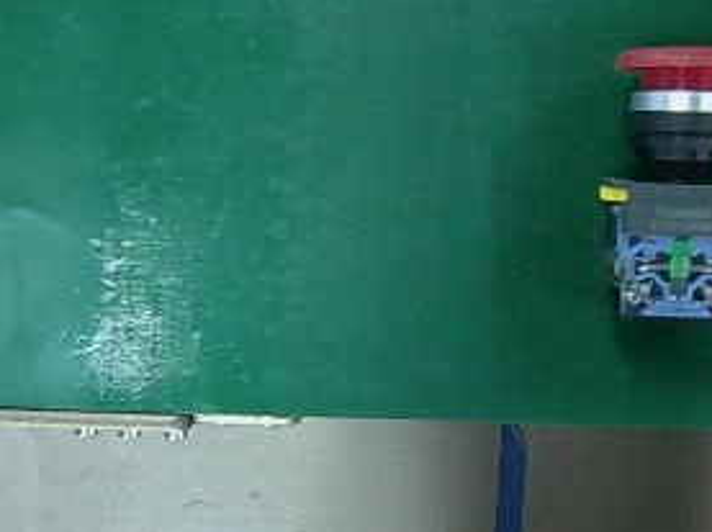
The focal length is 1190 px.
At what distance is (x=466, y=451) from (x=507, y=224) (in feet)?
0.36

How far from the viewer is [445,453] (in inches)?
17.45

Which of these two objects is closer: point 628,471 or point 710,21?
point 710,21

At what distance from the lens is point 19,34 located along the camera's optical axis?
37.5cm

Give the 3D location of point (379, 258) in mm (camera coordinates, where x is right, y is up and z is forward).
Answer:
(7, 2, 374)

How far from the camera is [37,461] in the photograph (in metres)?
0.45

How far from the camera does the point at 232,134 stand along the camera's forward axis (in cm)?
37.4

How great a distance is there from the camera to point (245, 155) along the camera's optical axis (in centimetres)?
37.4

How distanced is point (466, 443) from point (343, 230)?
11.3 centimetres

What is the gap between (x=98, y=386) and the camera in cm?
37.7

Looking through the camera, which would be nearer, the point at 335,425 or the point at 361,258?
the point at 361,258

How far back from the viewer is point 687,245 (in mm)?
343

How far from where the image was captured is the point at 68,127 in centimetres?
37.6

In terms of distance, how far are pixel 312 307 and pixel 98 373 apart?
70mm

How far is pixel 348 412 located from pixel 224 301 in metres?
0.05

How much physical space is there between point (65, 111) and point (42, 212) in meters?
0.03

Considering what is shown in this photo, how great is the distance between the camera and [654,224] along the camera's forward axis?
0.34 metres

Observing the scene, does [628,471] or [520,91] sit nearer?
[520,91]

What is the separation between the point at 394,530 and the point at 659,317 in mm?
139

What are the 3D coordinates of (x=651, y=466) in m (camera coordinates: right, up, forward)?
(0.111, -0.075, 0.440)

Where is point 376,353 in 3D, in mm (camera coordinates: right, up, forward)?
(6, -28, 374)
